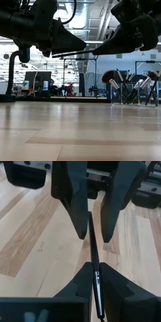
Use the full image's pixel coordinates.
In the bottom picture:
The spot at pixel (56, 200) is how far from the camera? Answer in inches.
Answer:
I'd estimate 15.3 in.
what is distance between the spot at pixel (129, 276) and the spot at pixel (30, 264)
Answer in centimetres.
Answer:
Best guess: 18.2 cm.
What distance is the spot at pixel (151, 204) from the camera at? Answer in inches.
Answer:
About 7.2 in from the camera.
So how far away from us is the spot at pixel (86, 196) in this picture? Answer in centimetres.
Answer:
It's roughly 12.0 cm from the lens.
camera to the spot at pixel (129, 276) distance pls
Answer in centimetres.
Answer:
Estimated at 27.4 cm.
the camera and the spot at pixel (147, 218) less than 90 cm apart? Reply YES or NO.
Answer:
YES
